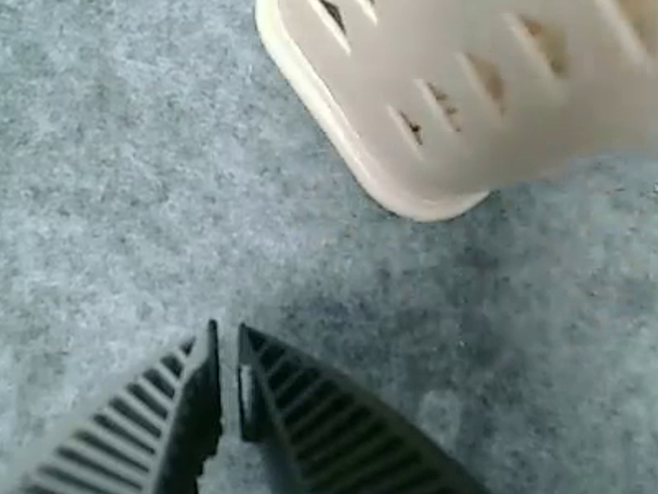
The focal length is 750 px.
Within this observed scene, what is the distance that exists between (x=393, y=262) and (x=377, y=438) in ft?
0.26

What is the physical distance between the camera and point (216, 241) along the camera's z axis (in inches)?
6.77

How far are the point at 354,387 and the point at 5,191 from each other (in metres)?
0.11

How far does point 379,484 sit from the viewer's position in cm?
8.8

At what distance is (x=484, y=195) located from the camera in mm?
173

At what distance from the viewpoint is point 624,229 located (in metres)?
0.17

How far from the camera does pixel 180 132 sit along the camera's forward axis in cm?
17.6

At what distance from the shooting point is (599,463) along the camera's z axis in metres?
0.17

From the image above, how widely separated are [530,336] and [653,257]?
0.109ft

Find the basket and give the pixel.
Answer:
[517, 30]

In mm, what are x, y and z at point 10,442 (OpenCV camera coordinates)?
(-69, 42, 161)

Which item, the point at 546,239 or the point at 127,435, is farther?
the point at 546,239

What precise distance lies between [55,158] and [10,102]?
19 mm

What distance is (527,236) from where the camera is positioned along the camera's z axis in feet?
0.57

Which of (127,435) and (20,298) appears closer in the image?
(127,435)

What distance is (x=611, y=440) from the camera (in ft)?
0.55

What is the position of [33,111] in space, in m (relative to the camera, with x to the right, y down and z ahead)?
(-0.071, -0.033, 0.176)
